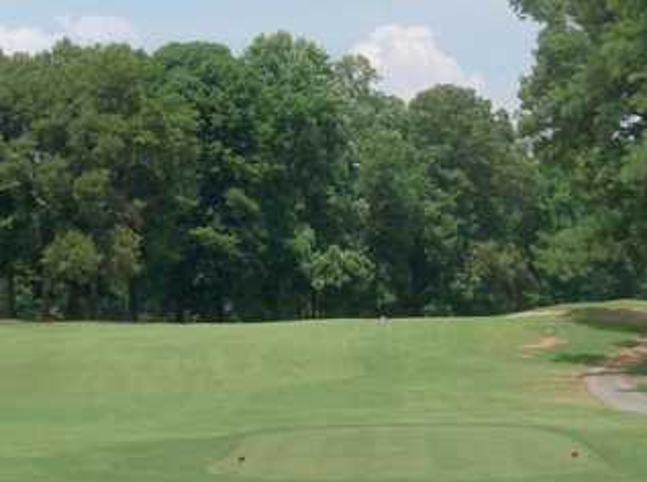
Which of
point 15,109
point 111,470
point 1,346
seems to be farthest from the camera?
point 15,109

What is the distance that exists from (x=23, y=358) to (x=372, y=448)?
1154 inches

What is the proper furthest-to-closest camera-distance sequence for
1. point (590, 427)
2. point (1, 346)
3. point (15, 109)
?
point (15, 109)
point (1, 346)
point (590, 427)

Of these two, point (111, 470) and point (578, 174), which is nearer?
point (111, 470)

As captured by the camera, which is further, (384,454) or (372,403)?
(372,403)

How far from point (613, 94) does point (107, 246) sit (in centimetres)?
3827

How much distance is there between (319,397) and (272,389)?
4334 millimetres

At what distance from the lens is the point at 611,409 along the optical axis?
31.0 m

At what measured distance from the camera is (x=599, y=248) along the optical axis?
4729cm

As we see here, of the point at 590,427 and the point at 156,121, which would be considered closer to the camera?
the point at 590,427

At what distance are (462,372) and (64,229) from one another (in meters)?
35.8

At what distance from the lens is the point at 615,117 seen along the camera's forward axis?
139 feet

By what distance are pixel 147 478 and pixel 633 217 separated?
29194mm

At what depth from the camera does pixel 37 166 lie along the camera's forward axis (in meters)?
74.4

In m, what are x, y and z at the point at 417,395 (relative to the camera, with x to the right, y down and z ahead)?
(2.40, 3.96, 36.17)

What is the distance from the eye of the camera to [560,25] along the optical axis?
1876 inches

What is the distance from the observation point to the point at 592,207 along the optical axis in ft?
169

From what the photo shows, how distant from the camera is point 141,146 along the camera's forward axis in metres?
75.2

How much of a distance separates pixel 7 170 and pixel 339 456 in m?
56.0

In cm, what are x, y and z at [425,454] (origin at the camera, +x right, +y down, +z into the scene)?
(144, 303, 1997)

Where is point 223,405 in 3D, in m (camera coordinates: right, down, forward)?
(-2.49, 4.08, 34.64)

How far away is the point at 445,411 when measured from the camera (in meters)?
31.0

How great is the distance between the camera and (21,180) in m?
74.2
